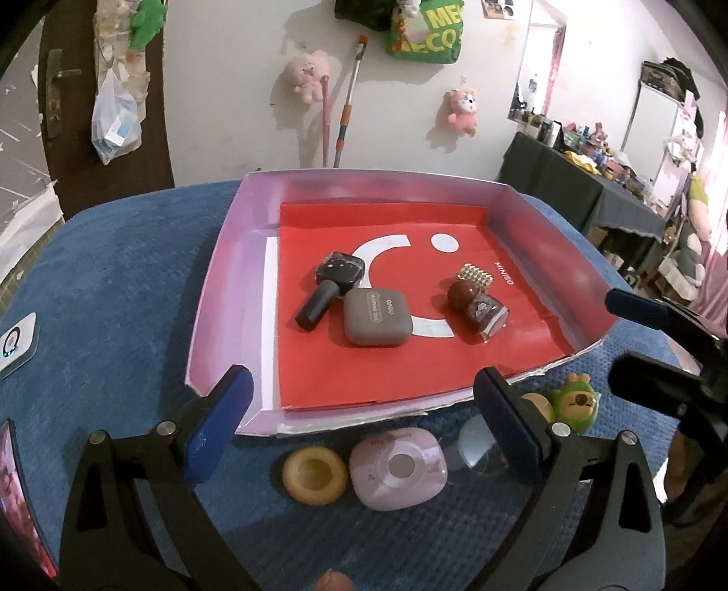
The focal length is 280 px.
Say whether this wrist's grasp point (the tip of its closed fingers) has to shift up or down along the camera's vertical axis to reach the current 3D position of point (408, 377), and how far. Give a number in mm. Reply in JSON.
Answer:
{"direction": "down", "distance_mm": 24}

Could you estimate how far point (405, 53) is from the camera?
2.755 ft

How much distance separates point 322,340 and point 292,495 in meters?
0.111

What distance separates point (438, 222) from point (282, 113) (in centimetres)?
112.8

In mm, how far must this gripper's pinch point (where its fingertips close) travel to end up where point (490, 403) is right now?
63

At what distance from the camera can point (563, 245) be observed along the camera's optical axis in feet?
0.785

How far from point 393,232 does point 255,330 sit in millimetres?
186

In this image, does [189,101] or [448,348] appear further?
[189,101]

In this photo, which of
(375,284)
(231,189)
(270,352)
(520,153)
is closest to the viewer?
(270,352)

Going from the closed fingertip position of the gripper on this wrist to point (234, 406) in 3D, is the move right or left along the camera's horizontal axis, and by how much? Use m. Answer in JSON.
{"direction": "left", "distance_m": 0.046}

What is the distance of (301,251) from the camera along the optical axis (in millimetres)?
271

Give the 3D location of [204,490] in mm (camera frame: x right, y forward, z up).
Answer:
(-91, 113, -116)

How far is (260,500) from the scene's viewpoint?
0.117m

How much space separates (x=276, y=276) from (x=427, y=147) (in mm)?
1350

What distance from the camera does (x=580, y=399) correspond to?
146 mm

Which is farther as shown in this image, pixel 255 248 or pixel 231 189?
pixel 231 189

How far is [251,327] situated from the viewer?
0.661 ft

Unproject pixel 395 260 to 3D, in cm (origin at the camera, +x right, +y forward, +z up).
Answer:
(3.4, 27.8, 3.1)

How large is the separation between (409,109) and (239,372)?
4.610ft

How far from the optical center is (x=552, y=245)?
0.255 metres

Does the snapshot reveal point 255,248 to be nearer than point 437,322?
No

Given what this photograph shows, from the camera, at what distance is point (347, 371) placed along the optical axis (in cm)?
18.4

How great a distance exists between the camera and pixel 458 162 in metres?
1.382

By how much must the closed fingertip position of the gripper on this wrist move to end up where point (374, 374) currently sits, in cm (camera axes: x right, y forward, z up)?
(0.9, 5.4, -2.1)

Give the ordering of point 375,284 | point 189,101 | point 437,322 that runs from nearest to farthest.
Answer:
point 437,322, point 375,284, point 189,101

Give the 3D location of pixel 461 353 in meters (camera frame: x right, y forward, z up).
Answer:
(0.078, 0.206, -0.048)

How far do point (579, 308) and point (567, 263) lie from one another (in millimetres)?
49
